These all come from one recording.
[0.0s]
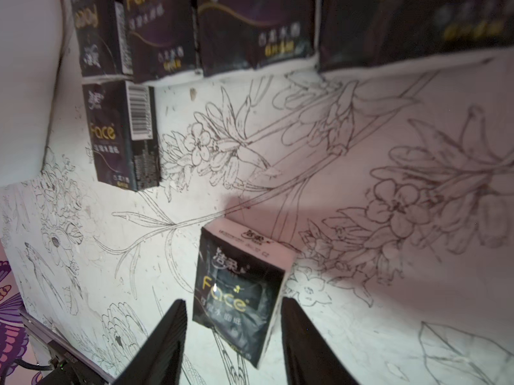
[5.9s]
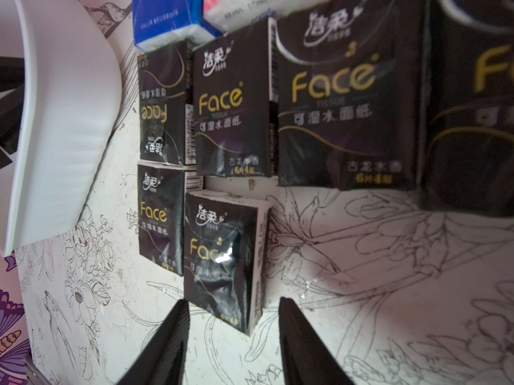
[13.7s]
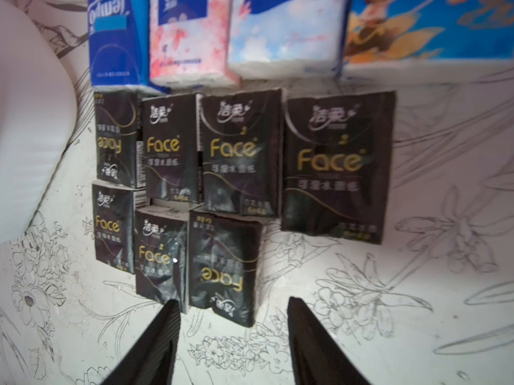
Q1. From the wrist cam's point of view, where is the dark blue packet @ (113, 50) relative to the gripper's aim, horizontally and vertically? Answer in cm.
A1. left 7.8 centimeters and up 10.0 centimeters

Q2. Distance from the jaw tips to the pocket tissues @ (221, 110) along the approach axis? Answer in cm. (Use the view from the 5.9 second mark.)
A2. 4.6 centimeters

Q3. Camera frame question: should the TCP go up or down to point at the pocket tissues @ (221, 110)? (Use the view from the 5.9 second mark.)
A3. up

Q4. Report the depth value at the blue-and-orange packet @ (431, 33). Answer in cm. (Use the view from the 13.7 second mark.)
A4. 7.5 centimeters

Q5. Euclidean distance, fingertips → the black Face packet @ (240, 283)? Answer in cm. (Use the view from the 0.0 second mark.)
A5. 1.2 centimeters

